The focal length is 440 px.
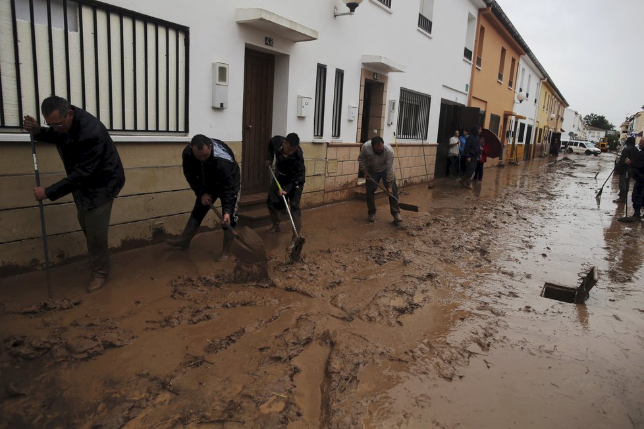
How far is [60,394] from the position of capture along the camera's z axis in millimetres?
2652

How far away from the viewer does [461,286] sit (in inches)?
193

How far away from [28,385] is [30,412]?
0.27m

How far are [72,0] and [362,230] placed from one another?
4829mm

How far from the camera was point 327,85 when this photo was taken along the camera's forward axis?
8094mm

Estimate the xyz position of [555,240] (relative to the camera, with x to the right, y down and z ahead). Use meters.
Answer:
(3.89, 0.43, 7.27)

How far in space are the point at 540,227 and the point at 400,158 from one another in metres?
4.31

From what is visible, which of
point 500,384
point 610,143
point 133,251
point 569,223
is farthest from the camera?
point 610,143

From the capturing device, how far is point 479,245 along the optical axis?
662cm

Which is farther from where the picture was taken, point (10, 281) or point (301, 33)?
point (301, 33)

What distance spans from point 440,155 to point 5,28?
1247 cm

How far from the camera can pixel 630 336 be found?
3.98 meters

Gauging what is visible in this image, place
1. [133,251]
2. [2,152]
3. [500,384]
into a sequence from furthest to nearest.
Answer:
[133,251] > [2,152] > [500,384]

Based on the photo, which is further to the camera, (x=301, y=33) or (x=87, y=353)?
(x=301, y=33)

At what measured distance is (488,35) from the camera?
1728 cm

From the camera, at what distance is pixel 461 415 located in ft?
8.91

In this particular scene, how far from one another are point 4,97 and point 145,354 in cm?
275

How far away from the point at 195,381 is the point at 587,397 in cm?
266

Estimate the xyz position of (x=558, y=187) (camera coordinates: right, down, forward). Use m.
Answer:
(8.37, -0.97, 15.45)

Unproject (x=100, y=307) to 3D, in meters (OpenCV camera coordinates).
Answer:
(-1.93, 0.81, 3.79)

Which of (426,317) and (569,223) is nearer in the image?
(426,317)

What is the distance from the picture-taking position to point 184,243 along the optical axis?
17.3 feet

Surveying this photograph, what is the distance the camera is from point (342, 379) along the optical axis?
2984mm
